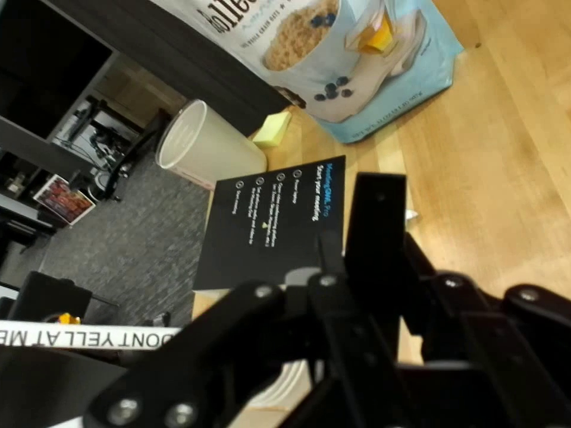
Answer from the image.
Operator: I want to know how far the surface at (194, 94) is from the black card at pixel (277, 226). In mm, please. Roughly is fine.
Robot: 573 mm.
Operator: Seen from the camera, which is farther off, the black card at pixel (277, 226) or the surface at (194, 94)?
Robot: The surface at (194, 94).
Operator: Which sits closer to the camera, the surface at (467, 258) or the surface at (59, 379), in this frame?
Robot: The surface at (467, 258).
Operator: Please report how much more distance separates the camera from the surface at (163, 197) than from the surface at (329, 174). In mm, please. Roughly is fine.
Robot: 3500 mm.
